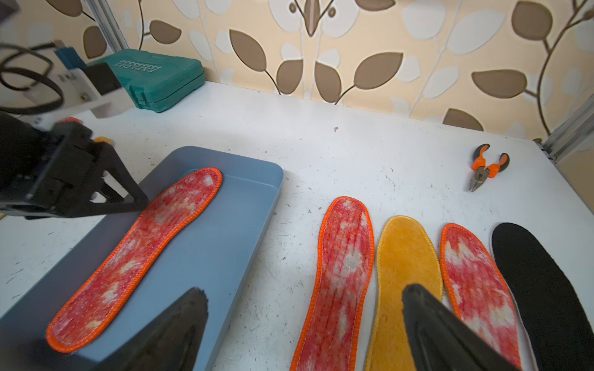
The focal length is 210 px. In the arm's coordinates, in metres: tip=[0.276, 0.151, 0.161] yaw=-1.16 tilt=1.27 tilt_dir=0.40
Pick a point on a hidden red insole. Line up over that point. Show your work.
Hidden red insole: at (93, 305)
Where the gripper would land: (298, 359)
Error right in the image ≈ -0.212 m
Error up in the image ≈ 0.036 m
Image right, in the arm's axes = (cos(yaw), sin(yaw)) = (cos(-1.16), sin(-1.16)) = (0.399, -0.917)
Image up, in the arm's axes = (-sin(yaw), cos(yaw)) = (0.917, 0.399)
Move = error right × image right + error up × image up = -0.212 × (0.399, -0.917) + 0.036 × (0.917, 0.399) = (-0.052, 0.209) m
Target = tip + move = (0.276, 0.151) + (-0.052, 0.209) = (0.224, 0.360) m
Length of the move = √((-0.052)² + 0.209²) = 0.215 m
Lined up before the move (within 0.02 m)? 0.215 ≥ 0.02, so no
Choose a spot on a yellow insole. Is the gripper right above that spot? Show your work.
Yellow insole: at (407, 263)
Where the gripper would land: (298, 359)
Error right in the image ≈ 0.137 m
Error up in the image ≈ 0.091 m
Image right, in the arm's axes = (cos(yaw), sin(yaw)) = (cos(-1.16), sin(-1.16)) = (0.399, -0.917)
Image up, in the arm's axes = (-sin(yaw), cos(yaw)) = (0.917, 0.399)
Move = error right × image right + error up × image up = 0.137 × (0.399, -0.917) + 0.091 × (0.917, 0.399) = (0.138, -0.089) m
Target = tip + move = (0.276, 0.151) + (0.138, -0.089) = (0.414, 0.062) m
Length of the move = √(0.138² + (-0.089)²) = 0.164 m
Lined up (within 0.02 m)? 0.164 ≥ 0.02, so no
